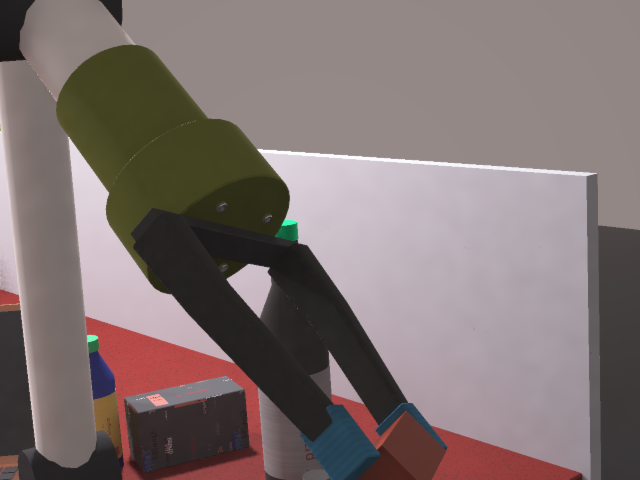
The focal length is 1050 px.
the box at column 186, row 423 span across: 9 centimeters
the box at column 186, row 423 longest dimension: 14 centimeters
